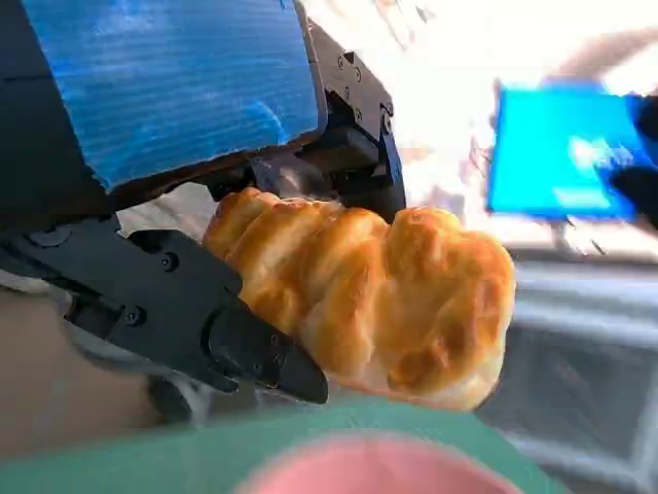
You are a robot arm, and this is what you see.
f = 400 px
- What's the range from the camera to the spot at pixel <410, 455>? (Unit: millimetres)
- 290 mm
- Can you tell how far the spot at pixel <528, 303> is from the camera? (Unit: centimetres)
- 90 cm
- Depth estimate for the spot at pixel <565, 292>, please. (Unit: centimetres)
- 89 cm
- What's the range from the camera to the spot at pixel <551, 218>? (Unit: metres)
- 1.05 m
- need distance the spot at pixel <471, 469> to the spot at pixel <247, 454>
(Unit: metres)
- 0.23 m
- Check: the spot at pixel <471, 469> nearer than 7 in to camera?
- Nope
